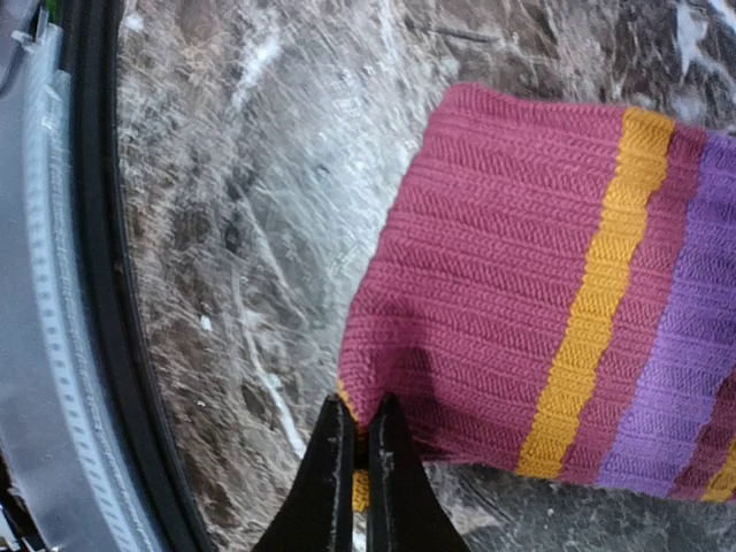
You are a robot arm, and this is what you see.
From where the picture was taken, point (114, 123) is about 148 mm away.
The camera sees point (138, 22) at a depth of 137 mm.
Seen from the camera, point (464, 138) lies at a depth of 72 mm.
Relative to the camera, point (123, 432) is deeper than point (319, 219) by 65 mm.
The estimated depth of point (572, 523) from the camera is 85 mm.
